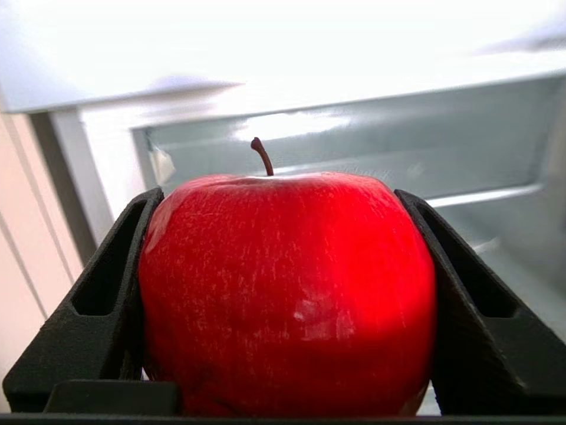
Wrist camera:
Input: I want to know how far point (130, 82) is from the camera. [cm] Format: JSON
Output: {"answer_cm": 27}
Input: Which has the lower depth value, point (89, 78) or point (96, 196)? Format: JSON
Output: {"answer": "point (89, 78)"}
Input: 94cm — is point (2, 225) closer than that to the camera? Format: JSON
Output: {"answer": true}
Input: Roughly how far is point (89, 78) from point (66, 117) in the actual scene? [cm] Format: JSON
Output: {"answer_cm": 8}
Input: In this image, is point (66, 117) over 50cm away from the camera? Format: JSON
Output: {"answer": false}
Input: At what distance from the camera does point (356, 25) appear? [cm] Format: JSON
Output: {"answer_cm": 28}
